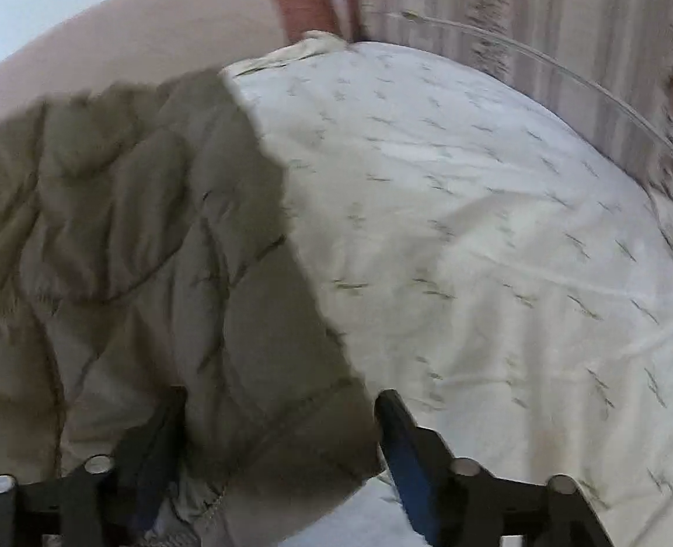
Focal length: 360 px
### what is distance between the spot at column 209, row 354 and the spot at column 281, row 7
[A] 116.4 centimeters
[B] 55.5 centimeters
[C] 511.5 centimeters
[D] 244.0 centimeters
B

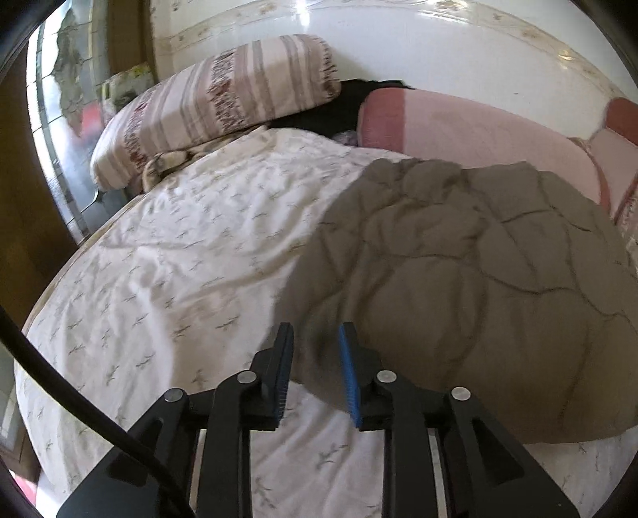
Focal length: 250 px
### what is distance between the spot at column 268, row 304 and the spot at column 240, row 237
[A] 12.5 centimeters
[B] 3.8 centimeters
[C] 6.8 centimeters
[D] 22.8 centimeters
A

